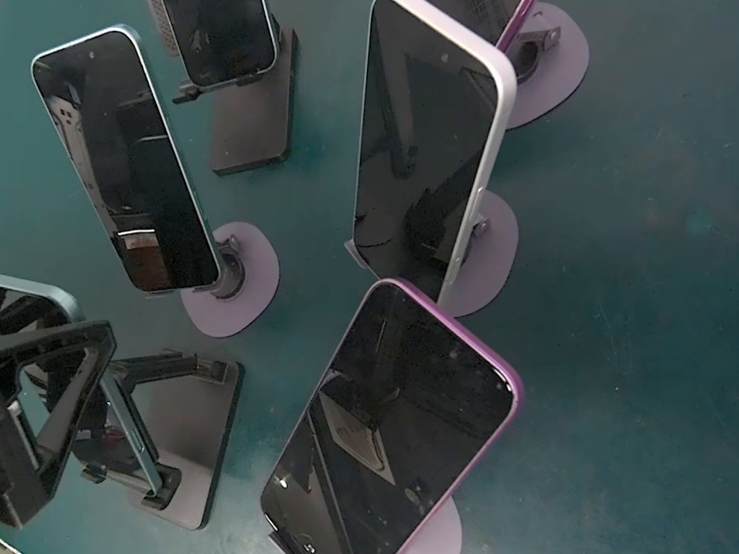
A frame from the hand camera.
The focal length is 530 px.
**Question:** Give me the range from the camera to the spot at pixel <476, 421>. Answer in a sentence.
**Answer:** I'd estimate 0.200 m.

**Question:** ok so the spot at pixel <397, 521> and the spot at pixel <572, 242>, which one is further away from the camera in this shot
Answer in a sentence.
**Answer:** The spot at pixel <572, 242> is farther.

**Question:** Using depth, how far is the spot at pixel <572, 242> from the spot at pixel <683, 74>? Answer in a sentence.
**Answer:** It comes to 0.107 m.

**Question:** how far away is the spot at pixel <683, 74> from the camera in this shot
Answer in a sentence.
**Answer:** It's roughly 0.359 m from the lens.

**Question:** What's the camera's distance to the spot at pixel <285, 498>? Tell me briefly.
**Answer:** Around 0.257 m.

**Question:** I need to know: is the spot at pixel <388, 194> over 0.11 m from the camera? (Y/N)
**Answer:** Y.

**Question:** Using depth, how far is the spot at pixel <388, 194> from the spot at pixel <397, 521>? Tell me briefly.
**Answer:** Roughly 0.142 m.

**Question:** Quick one: depth of the spot at pixel <232, 379>? Tell me briefly.
**Answer:** Maybe 0.367 m.

